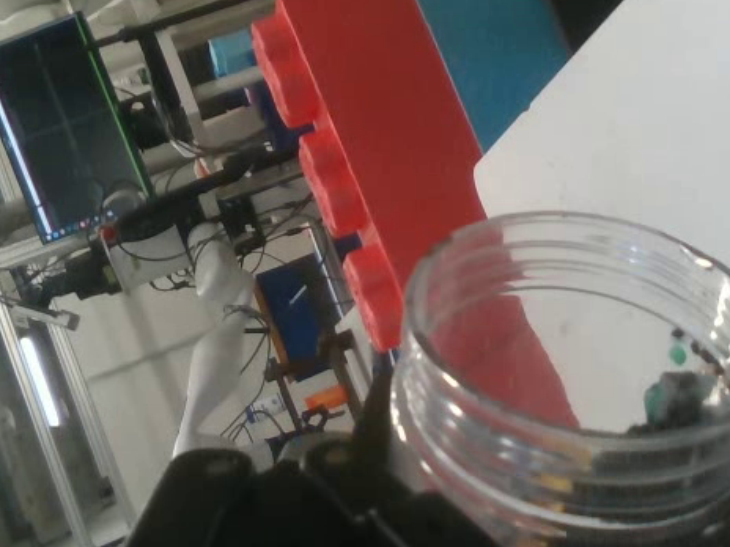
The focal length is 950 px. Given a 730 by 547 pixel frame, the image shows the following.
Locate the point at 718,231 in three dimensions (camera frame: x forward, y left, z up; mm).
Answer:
(438, -162, 19)

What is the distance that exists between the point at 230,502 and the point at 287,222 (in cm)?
182.5

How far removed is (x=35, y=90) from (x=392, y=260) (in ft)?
5.120

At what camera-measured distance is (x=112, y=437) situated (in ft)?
13.439

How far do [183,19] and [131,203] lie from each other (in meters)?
0.446

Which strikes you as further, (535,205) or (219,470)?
(535,205)

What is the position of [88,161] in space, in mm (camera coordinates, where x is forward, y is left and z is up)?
(2288, 662, 271)

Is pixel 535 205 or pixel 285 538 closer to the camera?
pixel 285 538

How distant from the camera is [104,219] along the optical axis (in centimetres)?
198.7

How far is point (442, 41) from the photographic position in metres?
1.021

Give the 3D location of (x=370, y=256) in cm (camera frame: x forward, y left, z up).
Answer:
(100.8, -0.6, 1.8)

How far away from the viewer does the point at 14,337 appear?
3320 millimetres

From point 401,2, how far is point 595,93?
0.570 metres

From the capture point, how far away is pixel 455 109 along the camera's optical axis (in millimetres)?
1017

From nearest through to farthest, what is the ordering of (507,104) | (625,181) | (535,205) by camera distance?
1. (625,181)
2. (535,205)
3. (507,104)

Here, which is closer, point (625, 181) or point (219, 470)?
point (219, 470)

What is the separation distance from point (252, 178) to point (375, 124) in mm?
1019

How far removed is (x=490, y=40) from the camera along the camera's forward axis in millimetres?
1021

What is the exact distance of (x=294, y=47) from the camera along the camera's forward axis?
103.4 cm

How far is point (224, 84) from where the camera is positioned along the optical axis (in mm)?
2218

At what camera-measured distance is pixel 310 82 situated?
1028 mm

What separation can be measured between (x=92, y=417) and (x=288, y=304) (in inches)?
40.25

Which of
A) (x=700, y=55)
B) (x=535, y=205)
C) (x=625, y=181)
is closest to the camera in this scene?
(x=700, y=55)
